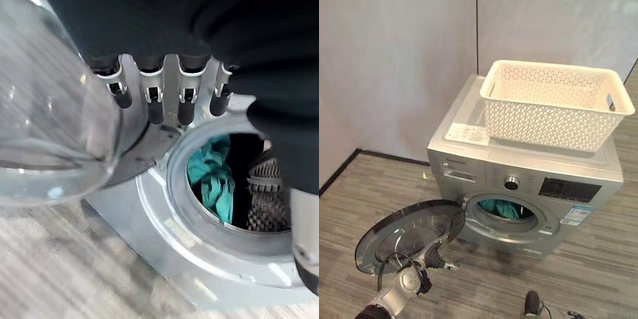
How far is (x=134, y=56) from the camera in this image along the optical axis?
103mm

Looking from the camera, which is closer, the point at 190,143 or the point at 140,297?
the point at 190,143

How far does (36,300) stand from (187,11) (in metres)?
0.684

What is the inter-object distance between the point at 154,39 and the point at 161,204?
0.473 metres

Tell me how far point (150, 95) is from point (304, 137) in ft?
0.378

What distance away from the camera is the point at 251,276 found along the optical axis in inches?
18.61

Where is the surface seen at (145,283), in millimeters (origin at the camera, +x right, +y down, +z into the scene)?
(-46, 413, 701)

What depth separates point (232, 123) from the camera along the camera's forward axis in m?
0.371

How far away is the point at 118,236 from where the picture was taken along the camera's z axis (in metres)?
0.705

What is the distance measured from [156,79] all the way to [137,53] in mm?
46

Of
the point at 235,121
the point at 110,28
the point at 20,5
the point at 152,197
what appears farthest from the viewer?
the point at 152,197

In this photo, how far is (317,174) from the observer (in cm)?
6.9

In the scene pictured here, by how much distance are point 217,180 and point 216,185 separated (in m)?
0.013

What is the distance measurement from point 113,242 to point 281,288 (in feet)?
1.630

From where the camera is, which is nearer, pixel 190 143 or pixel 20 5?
pixel 20 5

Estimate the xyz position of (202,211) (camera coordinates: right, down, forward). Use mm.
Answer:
(112, 134, 537)

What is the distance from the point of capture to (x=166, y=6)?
6.9cm

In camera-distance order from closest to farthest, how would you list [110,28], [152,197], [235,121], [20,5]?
[110,28], [20,5], [235,121], [152,197]

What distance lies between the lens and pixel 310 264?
0.103 metres

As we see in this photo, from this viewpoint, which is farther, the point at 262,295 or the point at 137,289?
the point at 137,289

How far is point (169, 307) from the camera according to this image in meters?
0.694

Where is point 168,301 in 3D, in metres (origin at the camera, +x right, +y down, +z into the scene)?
(0.029, 0.478, 0.701)

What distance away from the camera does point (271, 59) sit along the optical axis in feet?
0.186
